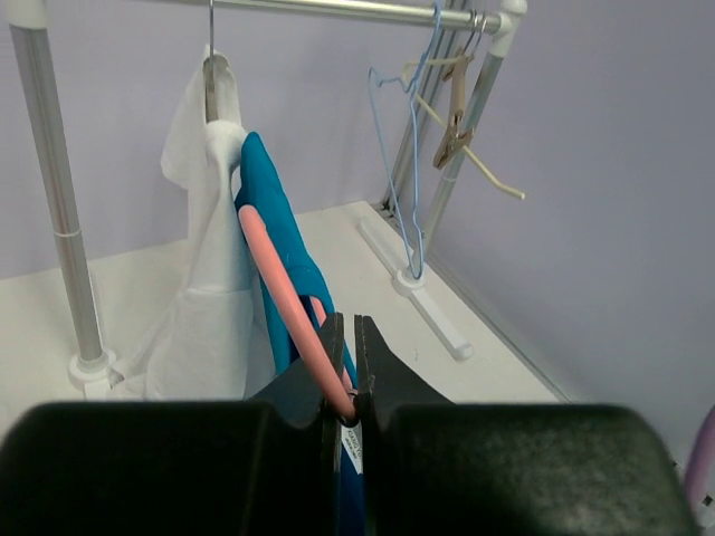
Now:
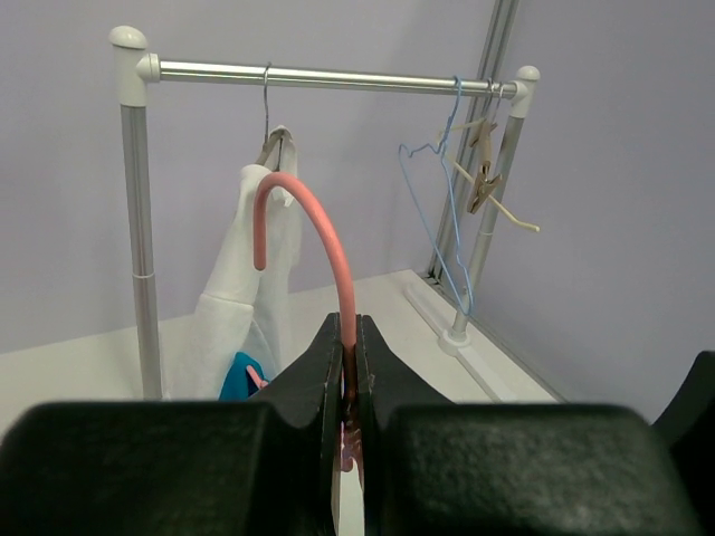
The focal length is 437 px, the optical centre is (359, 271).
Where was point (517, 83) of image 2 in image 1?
[502, 16]
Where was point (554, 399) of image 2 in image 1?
[503, 343]
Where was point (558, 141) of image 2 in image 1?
[531, 77]
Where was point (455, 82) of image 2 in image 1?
[434, 11]
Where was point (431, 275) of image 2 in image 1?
[386, 206]
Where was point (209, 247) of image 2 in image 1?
[144, 180]
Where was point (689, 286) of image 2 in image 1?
[639, 243]
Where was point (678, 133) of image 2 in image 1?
[657, 85]
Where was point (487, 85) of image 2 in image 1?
[470, 17]
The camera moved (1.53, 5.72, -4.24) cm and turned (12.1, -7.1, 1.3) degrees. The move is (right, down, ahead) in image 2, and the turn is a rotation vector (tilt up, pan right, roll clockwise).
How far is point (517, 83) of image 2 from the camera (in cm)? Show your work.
Match in image 1: (502, 16)
Lens distortion: small
Corrected for the turn = (502, 16) rotated by (-12.1, 7.1, -1.3) degrees = (543, 116)
Shift in y = 116 - 83 = 33 px
Pixels from centre = 116 - 271 = -155 px
Depth = (focal length * move down - pixels from centre * move ahead) / shift = (437 * 5.72 - (-155) * (-4.24)) / 33 = (2499.64 - 657.2) / 33 = 1842.44 / 33 = 55.8 cm
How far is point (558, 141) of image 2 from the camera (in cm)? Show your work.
Match in image 1: (531, 77)
Lens distortion: small
Corrected for the turn = (531, 77) rotated by (-12.1, 7.1, -1.3) degrees = (579, 168)
Shift in y = 168 - 141 = 27 px
Pixels from centre = 168 - 271 = -103 px
Depth = (focal length * move down - pixels from centre * move ahead) / shift = (437 * 5.72 - (-103) * (-4.24)) / 27 = (2499.64 - 436.72) / 27 = 2062.92 / 27 = 76.4 cm
